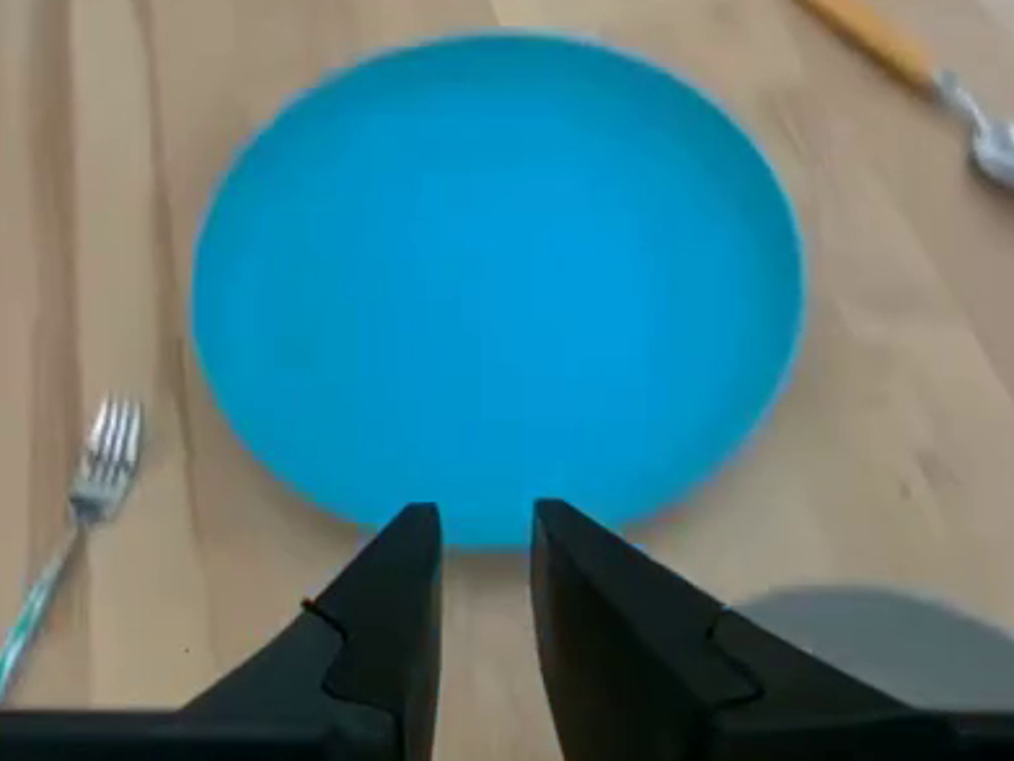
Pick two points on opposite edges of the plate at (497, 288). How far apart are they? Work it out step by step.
True span ≈ 24.0 cm
Edges: (197, 348), (796, 231)
Span in pixels = √((796 − 197)² + (348 − 231)²) = 610 px
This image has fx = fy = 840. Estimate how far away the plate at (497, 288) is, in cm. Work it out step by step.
Depth = focal length × true span / span in pixels = 840 × 24.0 / 610 = 33.0 cm
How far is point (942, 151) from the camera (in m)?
0.374
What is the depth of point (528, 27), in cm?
43.6
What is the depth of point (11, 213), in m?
0.416
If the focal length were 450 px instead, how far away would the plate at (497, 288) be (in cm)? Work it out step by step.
Depth = focal length × true span / span in pixels = 450 × 24.0 / 610 = 17.7 cm
